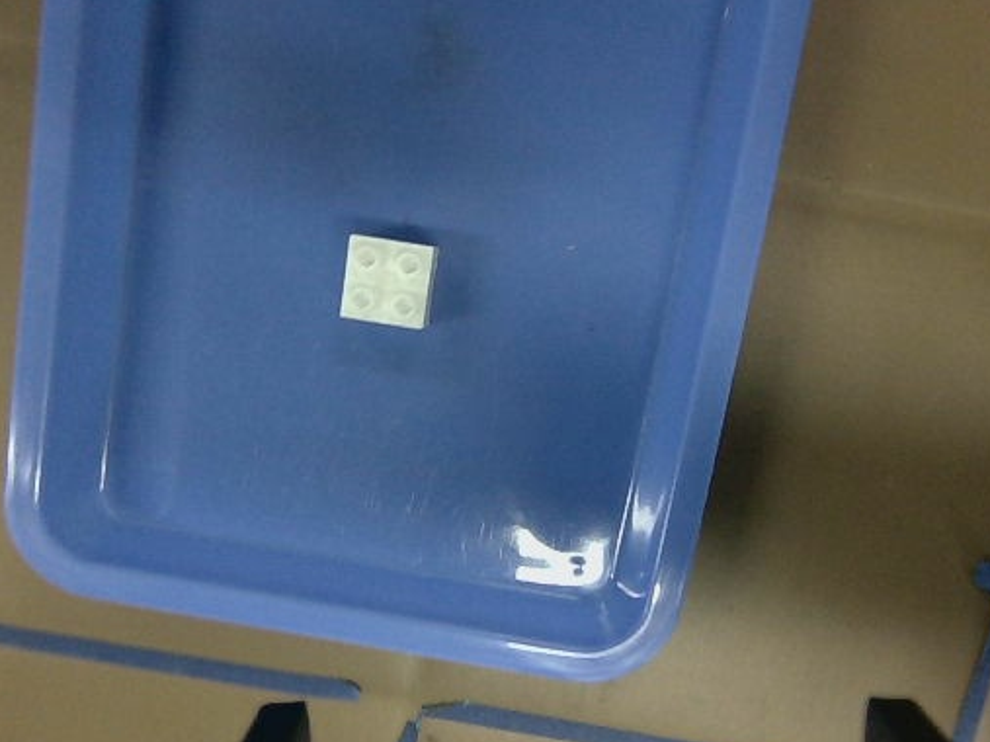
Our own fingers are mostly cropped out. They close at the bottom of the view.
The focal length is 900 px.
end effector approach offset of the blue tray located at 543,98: 226 millimeters
